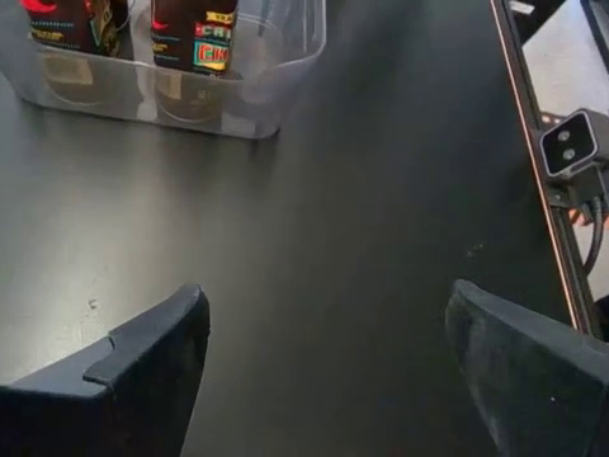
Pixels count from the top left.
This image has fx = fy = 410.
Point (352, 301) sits 26.4 cm from the camera.
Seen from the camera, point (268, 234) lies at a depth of 26.7 cm.
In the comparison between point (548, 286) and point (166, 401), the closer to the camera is point (166, 401).
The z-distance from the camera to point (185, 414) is 8.6 cm.
